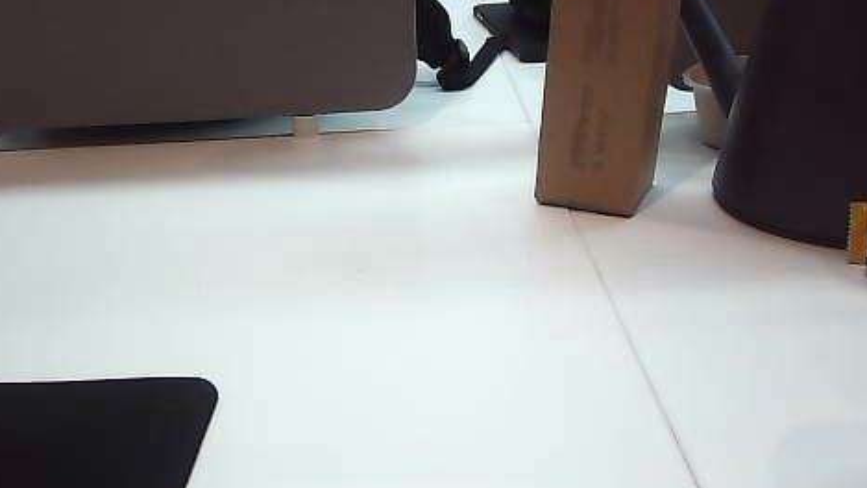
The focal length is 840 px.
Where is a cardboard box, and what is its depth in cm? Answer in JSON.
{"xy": [610, 37], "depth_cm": 50.8}
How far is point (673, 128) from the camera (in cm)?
69.7
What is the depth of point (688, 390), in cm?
38.2
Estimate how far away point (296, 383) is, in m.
0.409
